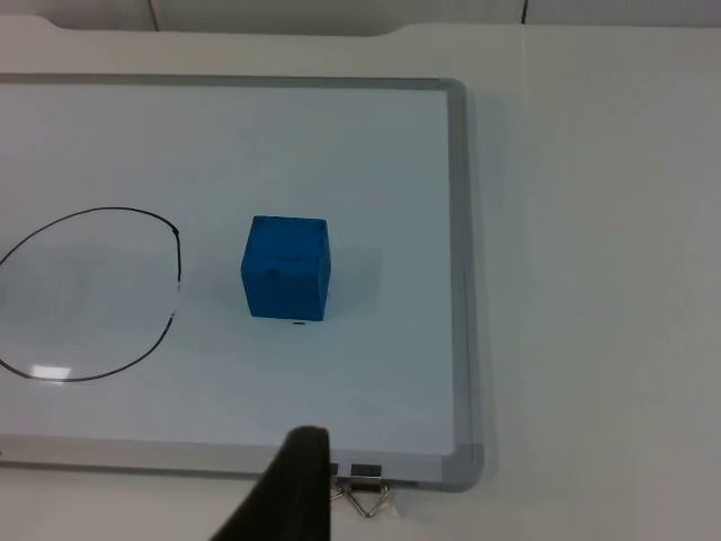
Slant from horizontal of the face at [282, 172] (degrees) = 1
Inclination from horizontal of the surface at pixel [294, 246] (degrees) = 0
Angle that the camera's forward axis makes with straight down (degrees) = 41
